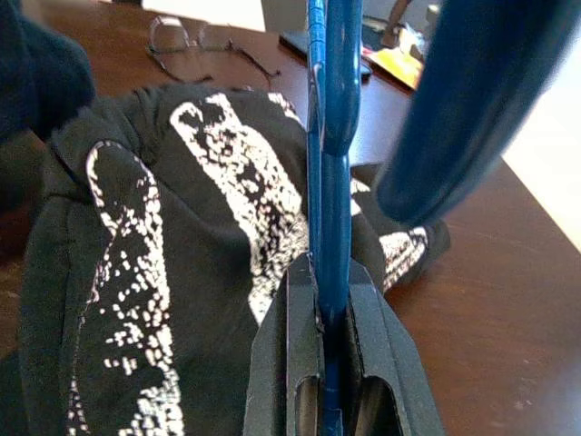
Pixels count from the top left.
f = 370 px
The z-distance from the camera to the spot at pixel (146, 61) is 44.0 centimetres.
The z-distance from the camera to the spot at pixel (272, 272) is 18.8 centimetres.
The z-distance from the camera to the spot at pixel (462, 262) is 34.5 centimetres.
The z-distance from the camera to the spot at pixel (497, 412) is 23.4 centimetres.
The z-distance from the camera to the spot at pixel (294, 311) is 7.5 centimetres.
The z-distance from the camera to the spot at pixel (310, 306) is 7.6 centimetres.
